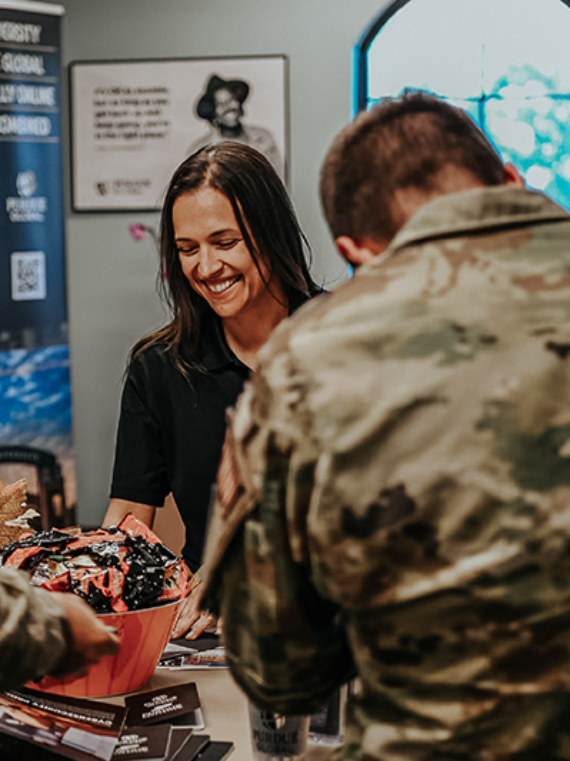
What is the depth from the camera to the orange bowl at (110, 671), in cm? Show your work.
Edge pixels: (26, 685), (179, 602)
Real size across the line of sight ≈ 25.1 cm
Size in the image = √((179 - 26)² + (685 - 602)²) = 174 px
Focal length ≈ 1060 px
Distance = focal length · real size / size in the image = 1060 · 25.1 / 174 = 152.9 cm
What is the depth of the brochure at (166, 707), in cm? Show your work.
Edge pixels: (126, 714), (199, 698)
Real size across the line of sight ≈ 10.3 cm
Size in the image = √((199 - 126)² + (714 - 698)²) = 75 px
Distance = focal length · real size / size in the image = 1060 · 10.3 / 75 = 145.6 cm
